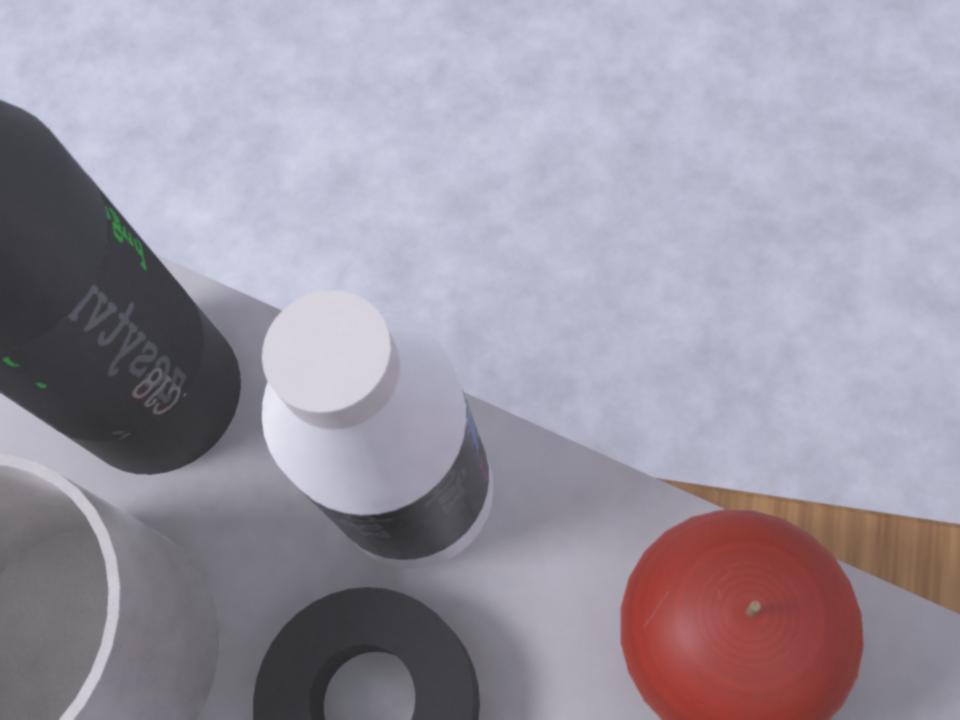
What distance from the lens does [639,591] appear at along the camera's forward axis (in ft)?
1.045

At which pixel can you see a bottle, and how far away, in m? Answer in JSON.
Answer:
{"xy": [375, 429], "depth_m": 0.277}

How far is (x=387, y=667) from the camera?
1.198 feet

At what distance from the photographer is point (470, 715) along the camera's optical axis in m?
0.339

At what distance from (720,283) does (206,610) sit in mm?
1033

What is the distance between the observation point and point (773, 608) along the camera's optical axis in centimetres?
29.9

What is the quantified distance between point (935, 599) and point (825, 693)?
0.076 m

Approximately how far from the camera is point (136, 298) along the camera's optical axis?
1.037 ft

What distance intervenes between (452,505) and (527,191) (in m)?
1.089

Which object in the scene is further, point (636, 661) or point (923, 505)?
point (923, 505)

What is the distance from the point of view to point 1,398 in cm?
41.3

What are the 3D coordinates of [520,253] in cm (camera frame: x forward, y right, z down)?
(136.0, 4.8, -12.5)

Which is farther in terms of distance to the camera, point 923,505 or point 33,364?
point 923,505

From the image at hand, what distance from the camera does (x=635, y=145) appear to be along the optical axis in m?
1.395

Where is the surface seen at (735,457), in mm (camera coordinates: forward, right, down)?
(1247, 276, 105)

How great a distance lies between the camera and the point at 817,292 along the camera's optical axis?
4.277 feet

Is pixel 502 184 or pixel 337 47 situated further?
pixel 337 47

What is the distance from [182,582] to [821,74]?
1.237m
